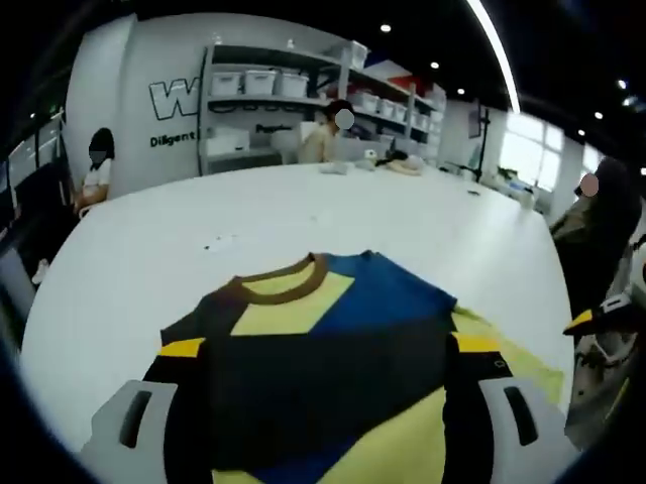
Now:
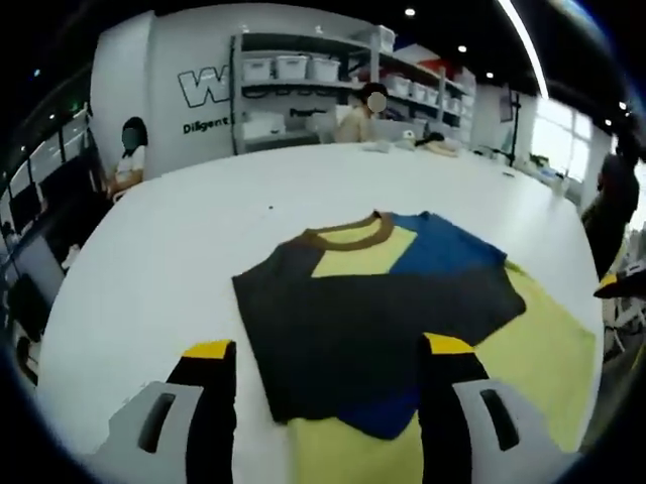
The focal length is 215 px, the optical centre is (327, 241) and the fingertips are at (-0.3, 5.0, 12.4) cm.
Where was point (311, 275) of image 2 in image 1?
[230, 334]
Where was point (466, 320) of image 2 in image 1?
[393, 384]
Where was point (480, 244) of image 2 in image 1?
[427, 288]
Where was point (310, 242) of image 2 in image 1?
[235, 293]
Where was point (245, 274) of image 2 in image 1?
[172, 328]
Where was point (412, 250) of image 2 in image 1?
[344, 301]
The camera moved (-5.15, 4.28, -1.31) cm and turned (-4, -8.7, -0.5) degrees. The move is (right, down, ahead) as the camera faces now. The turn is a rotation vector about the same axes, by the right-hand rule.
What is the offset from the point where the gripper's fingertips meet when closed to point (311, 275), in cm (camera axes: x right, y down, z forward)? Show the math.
In image 1: (230, 334)
Lens distortion: too large to triangulate
Depth by eye ≈ 21.9 cm
Right of the camera = (x - centre x) * depth / focal length = (311 - 327) * 21.9 / 215 = -1.6 cm
Down from the camera = (y - centre y) * depth / focal length = (275 - 241) * 21.9 / 215 = 3.5 cm
From the fingertips = (right, down, depth) - fingertips = (-1.6, 3.5, 21.9) - (-0.3, 5.0, 12.4) = (-1.3, -1.5, 9.5) cm
Between the fingers? no
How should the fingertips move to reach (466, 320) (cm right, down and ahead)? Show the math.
In image 1: (393, 384)
Lens distortion: too large to triangulate
Depth by eye ≈ 16.4 cm
Right of the camera ≈ 13.3 cm
Down from the camera ≈ 7.5 cm
From the fingertips = (right, down, depth) - fingertips = (13.3, 7.5, 16.4) - (-0.3, 5.0, 12.4) = (13.6, 2.5, 4.0) cm
Between the fingers? no
